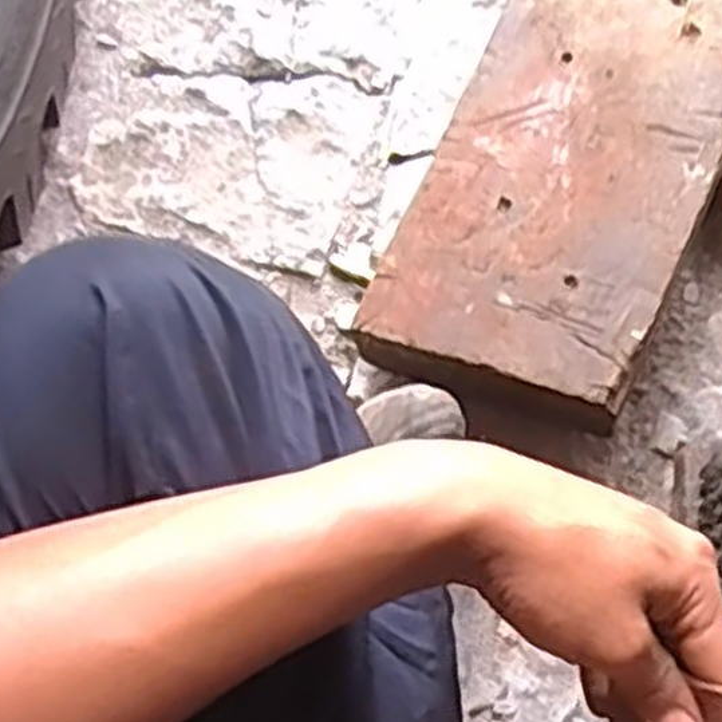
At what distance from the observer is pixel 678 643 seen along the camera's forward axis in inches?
14.92

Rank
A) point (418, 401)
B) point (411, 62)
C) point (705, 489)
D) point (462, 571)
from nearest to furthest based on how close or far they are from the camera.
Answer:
1. point (462, 571)
2. point (418, 401)
3. point (705, 489)
4. point (411, 62)

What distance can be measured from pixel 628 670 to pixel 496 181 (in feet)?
1.023

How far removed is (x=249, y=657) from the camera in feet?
1.127

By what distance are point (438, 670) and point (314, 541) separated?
151 millimetres

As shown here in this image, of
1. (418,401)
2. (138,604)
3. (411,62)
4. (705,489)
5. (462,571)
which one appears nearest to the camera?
(138,604)

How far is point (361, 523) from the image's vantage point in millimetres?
337

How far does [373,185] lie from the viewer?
0.706 m

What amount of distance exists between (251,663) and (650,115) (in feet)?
1.316

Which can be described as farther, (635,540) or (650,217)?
(650,217)

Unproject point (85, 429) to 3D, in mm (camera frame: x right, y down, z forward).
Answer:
(-94, 23, 369)

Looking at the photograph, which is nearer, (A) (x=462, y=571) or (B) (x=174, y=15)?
(A) (x=462, y=571)

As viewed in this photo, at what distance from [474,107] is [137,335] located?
32.4 centimetres

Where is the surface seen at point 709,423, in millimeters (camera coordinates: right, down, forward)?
(211, 38, 626)

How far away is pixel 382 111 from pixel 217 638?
468 mm

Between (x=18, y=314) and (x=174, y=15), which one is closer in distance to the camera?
(x=18, y=314)

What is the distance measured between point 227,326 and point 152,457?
58 millimetres

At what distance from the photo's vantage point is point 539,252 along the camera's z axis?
1.897 feet

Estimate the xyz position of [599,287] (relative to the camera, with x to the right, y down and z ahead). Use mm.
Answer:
(129, -40, 565)

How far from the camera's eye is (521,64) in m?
0.632

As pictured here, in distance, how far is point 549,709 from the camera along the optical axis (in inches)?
22.93

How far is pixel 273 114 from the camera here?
72.2 cm

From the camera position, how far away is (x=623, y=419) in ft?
2.105
